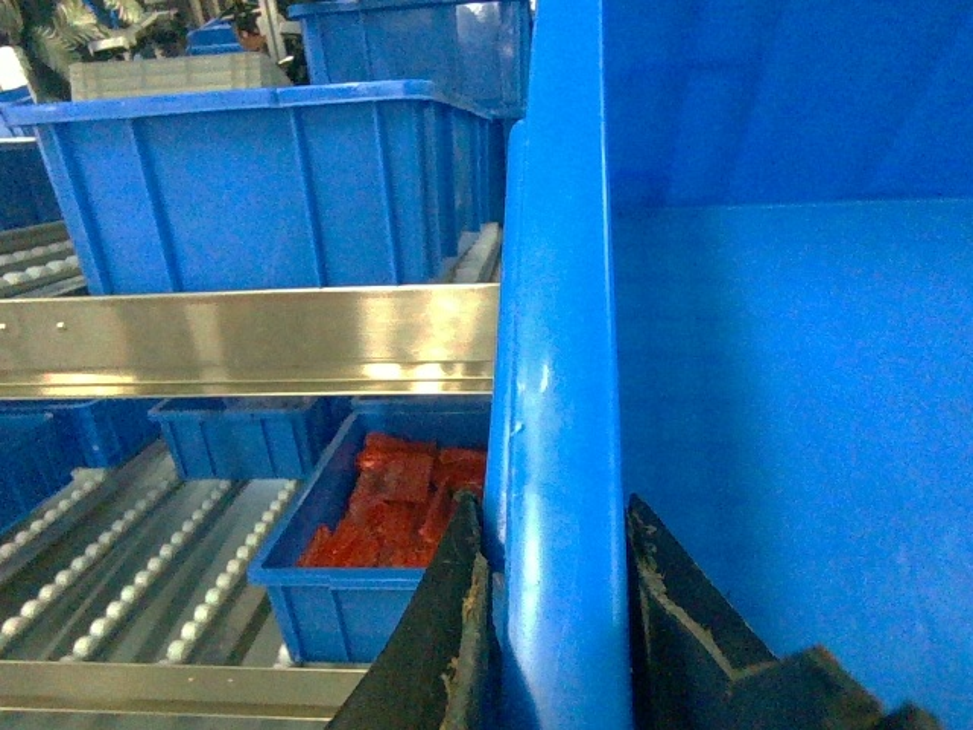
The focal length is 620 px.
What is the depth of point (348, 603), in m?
0.80
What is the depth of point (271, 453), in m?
1.27
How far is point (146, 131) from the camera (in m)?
0.48
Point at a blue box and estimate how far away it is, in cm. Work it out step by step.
Location: (376, 168)
Edges: (253, 91), (263, 288)
Size in the image = √((263 − 253)² + (288 − 91)²) = 197 px
Real size ≈ 15.8 cm
Depth = focal length × real size / size in the image = 620 × 15.8 / 197 = 49.7 cm
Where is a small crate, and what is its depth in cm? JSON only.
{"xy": [35, 460], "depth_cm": 125.4}
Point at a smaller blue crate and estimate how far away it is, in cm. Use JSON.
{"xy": [339, 615], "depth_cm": 81.2}
